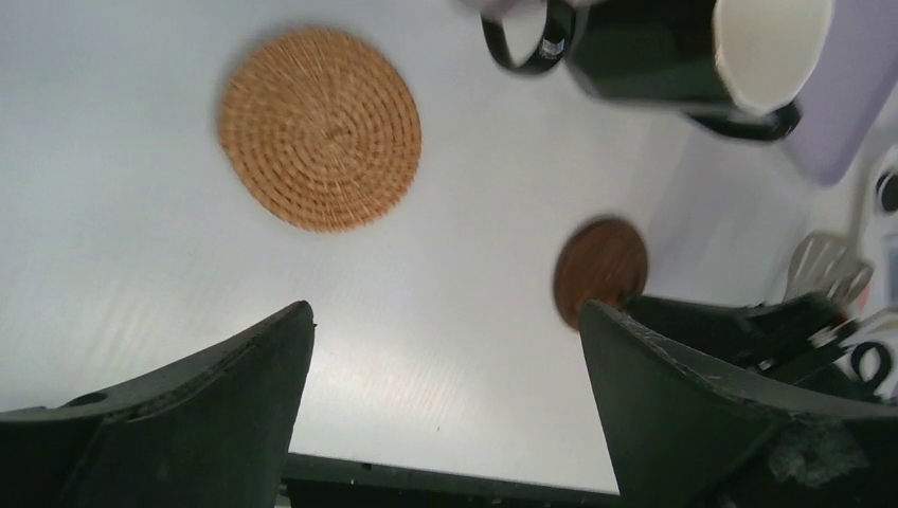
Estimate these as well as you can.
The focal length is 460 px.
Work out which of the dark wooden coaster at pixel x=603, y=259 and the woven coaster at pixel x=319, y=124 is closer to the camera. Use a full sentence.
Checking the dark wooden coaster at pixel x=603, y=259 against the woven coaster at pixel x=319, y=124, the one with less depth is the woven coaster.
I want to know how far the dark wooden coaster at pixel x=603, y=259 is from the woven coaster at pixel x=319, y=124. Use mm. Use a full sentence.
The actual distance between the dark wooden coaster at pixel x=603, y=259 and the woven coaster at pixel x=319, y=124 is close to 222 mm.
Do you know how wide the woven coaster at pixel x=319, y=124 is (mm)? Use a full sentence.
For the woven coaster at pixel x=319, y=124, the width is 99 mm.
